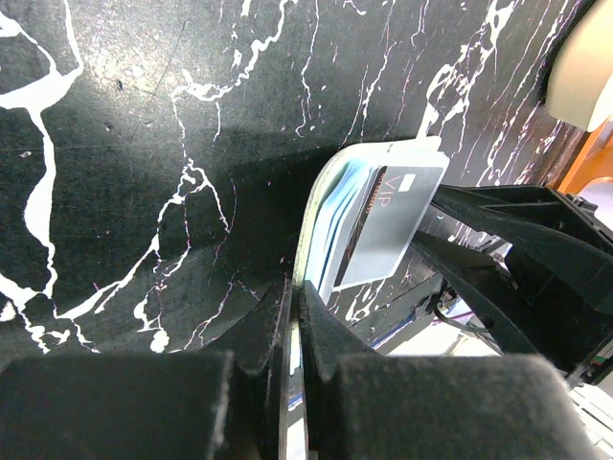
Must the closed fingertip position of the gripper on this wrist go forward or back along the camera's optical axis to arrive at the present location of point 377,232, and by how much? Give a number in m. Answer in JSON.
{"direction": "forward", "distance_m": 0.071}

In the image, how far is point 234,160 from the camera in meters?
0.14

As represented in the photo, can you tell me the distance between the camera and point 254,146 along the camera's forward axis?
0.467ft

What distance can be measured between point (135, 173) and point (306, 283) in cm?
6.6

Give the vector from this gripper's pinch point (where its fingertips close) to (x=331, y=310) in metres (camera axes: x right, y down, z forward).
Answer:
(0.026, 0.039, 0.131)

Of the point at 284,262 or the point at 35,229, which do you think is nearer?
the point at 35,229

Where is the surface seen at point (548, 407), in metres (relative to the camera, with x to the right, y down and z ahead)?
(0.021, 0.015, 0.031)

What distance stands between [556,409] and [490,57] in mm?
247

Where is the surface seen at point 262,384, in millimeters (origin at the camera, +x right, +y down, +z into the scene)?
(-5, 19, 46)

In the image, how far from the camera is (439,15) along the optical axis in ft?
0.56

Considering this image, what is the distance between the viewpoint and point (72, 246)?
116 mm

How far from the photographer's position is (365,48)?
0.498 ft

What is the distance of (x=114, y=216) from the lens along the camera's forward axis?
120 millimetres

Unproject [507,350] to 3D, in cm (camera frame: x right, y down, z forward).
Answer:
(12.0, 6.8, 21.5)

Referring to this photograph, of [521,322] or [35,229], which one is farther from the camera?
[521,322]

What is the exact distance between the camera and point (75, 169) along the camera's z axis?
104mm

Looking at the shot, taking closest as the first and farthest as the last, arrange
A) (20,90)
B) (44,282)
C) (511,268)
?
(20,90) → (44,282) → (511,268)

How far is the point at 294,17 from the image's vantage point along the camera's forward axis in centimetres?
12.3

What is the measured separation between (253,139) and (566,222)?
187 millimetres

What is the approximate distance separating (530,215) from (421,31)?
0.424 ft

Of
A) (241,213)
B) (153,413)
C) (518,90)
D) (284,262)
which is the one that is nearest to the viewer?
(153,413)

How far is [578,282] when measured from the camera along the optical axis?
0.18 m

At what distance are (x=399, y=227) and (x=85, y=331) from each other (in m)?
0.17

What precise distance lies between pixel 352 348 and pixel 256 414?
0.03m

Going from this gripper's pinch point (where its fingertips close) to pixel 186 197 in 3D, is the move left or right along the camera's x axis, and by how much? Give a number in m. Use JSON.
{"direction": "left", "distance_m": 0.039}

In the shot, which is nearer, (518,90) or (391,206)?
(391,206)

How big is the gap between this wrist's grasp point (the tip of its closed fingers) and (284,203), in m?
0.04
